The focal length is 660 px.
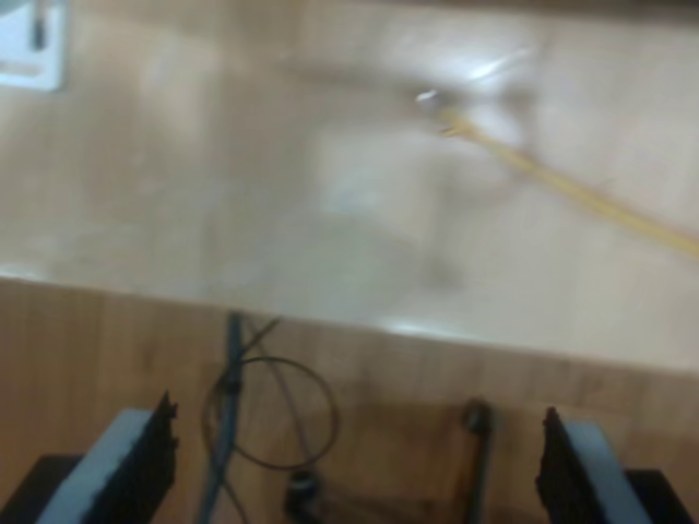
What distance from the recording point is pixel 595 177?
0.372m

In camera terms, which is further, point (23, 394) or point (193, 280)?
point (23, 394)

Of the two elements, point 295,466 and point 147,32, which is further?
point 295,466

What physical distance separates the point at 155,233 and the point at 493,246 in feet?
0.648

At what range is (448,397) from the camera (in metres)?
1.001

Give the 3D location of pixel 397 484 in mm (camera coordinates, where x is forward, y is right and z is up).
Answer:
(1048, 62, -352)

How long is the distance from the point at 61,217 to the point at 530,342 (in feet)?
0.940

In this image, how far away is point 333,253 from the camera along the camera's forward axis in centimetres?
39.3

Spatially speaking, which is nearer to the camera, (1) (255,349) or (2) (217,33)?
(2) (217,33)

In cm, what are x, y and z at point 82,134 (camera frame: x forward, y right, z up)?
(37.8, -15.5, 7.1)

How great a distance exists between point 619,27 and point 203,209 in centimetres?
24.7

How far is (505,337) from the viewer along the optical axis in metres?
0.403

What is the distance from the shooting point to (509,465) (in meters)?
1.023

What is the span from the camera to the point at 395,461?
3.402ft

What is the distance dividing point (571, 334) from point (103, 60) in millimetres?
310

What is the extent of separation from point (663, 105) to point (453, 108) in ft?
0.367

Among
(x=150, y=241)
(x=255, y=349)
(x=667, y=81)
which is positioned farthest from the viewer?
(x=255, y=349)

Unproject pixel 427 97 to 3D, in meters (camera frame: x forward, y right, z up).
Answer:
(0.363, 0.038, 0.088)

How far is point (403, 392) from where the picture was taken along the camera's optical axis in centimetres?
100.3

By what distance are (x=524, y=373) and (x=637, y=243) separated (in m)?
0.627

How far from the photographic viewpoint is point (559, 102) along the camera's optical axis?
14.23 inches

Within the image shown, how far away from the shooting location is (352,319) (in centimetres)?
40.8

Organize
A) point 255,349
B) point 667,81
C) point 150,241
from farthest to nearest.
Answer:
point 255,349 > point 150,241 > point 667,81
